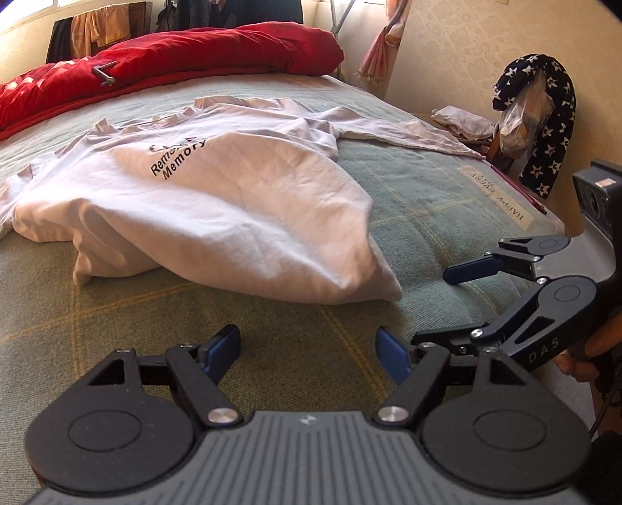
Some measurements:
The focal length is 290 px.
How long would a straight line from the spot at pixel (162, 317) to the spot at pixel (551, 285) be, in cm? around 24.6 centimetres
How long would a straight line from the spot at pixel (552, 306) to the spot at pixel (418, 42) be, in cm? around 198.5 centimetres
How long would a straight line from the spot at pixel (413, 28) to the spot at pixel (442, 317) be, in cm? around 202.2 centimetres
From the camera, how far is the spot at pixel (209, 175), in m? around 0.223 metres
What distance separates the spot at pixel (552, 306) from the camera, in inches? around 4.7 inches
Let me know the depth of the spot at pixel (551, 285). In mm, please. around 137 millimetres
